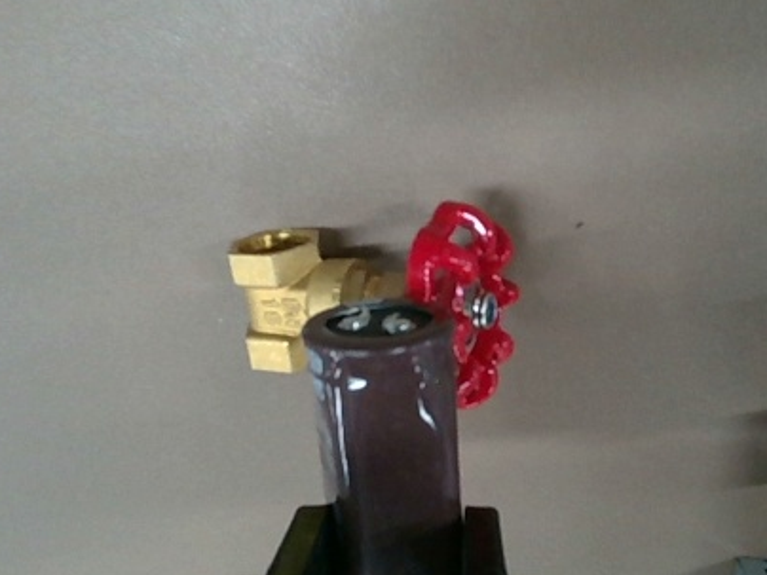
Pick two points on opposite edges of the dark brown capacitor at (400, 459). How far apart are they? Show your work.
Real size ≈ 2.7 cm
Edge pixels: (324, 469), (458, 453)
Apparent size = sqrt((458 - 324)^2 + (469 - 453)^2) = 135 px
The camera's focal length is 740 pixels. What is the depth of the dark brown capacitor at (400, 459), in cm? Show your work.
Depth = focal length * real size / apparent size = 740 * 2.7 / 135 = 14.8 cm
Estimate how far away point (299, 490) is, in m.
0.243
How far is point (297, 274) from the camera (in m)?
0.191
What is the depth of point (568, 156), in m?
0.192
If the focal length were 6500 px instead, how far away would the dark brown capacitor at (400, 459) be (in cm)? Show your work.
Depth = focal length * real size / apparent size = 6500 * 2.7 / 135 = 130.0 cm
